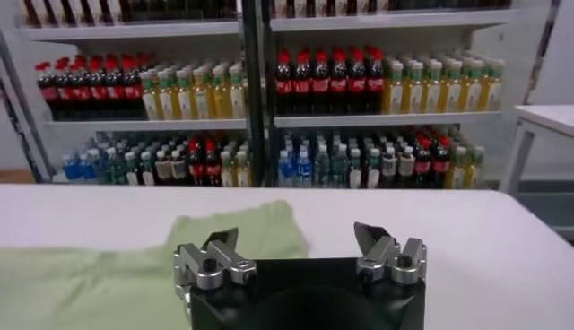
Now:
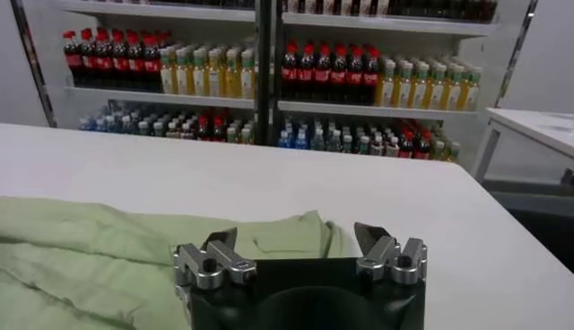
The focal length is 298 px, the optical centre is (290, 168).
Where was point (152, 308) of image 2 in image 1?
out of view
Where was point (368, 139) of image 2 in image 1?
[378, 152]
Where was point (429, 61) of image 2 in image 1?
[440, 58]
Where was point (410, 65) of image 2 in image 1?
[420, 65]
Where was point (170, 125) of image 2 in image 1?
[159, 154]
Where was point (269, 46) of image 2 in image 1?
[258, 58]
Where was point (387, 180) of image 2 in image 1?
[416, 229]
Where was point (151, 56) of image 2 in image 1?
[130, 82]
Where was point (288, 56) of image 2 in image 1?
[281, 68]
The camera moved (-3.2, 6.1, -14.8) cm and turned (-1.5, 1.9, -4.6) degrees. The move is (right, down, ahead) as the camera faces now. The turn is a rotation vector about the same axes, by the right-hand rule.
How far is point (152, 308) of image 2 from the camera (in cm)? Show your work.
Same point in image 1: out of view, so can't triangulate
Depth ≈ 28.0 cm
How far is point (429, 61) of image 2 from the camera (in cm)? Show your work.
Same point in image 1: (440, 58)
Lens distortion: small
With the camera's turn undone = (440, 58) rotated by (1.5, -1.9, 4.6) degrees = (438, 63)
Parallax in x = 438 − 429 = 9 px, too small to triangulate
Depth ≈ 135.5 cm
